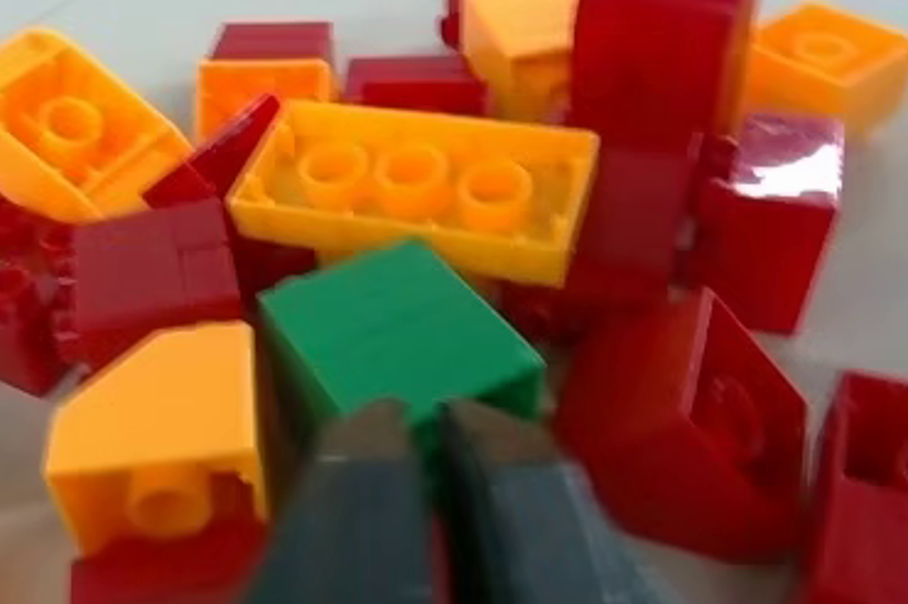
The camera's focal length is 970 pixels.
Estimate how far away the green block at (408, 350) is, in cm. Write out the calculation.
Real span ≈ 3.1 cm
Opposite edges: (296, 392), (499, 318)
Span in the image = √((499 - 296)² + (392 - 318)²) = 216 px
Depth = focal length · real span / span in the image = 970 · 3.1 / 216 = 13.9 cm
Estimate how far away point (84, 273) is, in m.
0.16
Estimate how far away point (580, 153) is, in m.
0.16
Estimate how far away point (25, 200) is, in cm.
19.1
